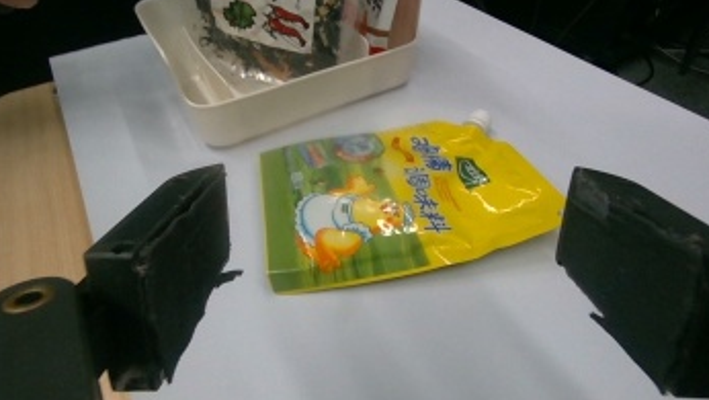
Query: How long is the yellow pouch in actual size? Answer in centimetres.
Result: 19.9
